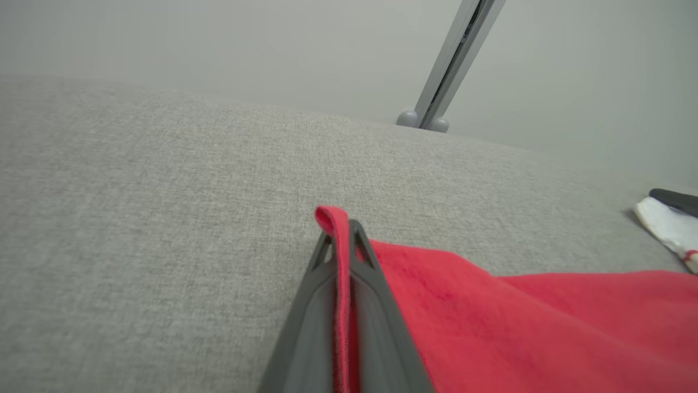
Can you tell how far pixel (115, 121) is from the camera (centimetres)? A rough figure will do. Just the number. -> 15
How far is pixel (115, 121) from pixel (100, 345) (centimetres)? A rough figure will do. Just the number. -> 13
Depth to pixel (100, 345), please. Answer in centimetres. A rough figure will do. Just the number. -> 7
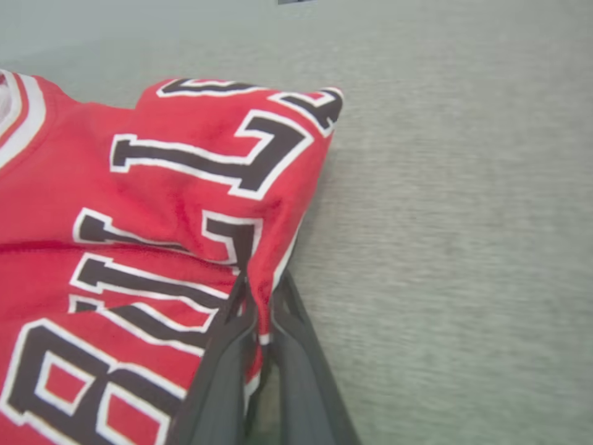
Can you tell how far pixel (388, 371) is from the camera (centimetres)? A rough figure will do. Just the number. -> 9
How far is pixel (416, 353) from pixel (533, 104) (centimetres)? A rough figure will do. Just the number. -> 13
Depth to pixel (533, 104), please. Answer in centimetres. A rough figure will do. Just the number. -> 15
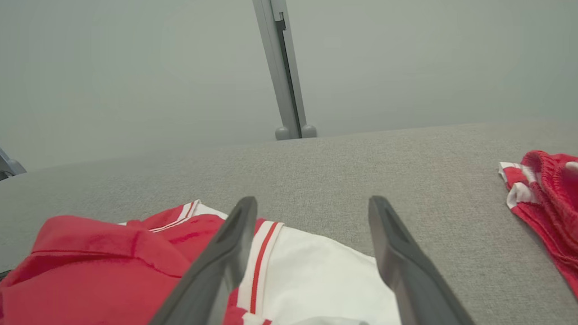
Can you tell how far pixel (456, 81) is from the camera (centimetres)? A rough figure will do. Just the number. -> 63
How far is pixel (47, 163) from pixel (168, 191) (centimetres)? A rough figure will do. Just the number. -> 94
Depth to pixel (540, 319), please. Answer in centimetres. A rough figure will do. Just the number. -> 15
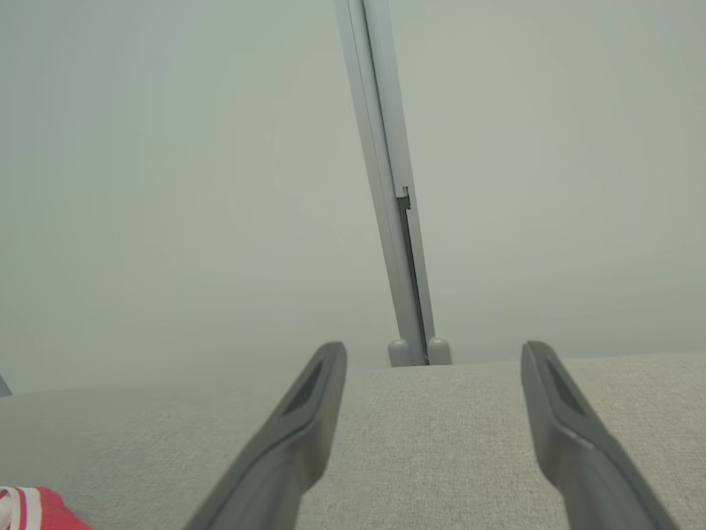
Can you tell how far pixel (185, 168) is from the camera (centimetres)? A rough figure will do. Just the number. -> 80
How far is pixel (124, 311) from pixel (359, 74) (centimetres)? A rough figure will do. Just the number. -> 66
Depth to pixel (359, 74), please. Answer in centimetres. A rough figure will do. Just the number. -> 67
